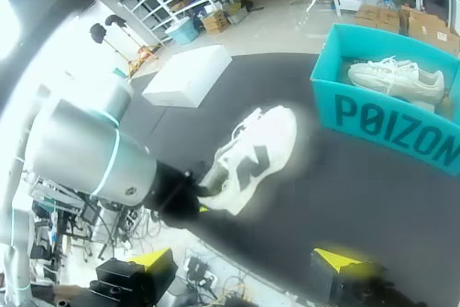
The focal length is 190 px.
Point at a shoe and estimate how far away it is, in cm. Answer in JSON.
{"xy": [257, 151], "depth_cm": 37.5}
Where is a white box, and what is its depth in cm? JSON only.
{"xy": [184, 81], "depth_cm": 63.3}
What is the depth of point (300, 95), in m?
0.52
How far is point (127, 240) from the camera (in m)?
1.71
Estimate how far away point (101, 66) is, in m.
2.96
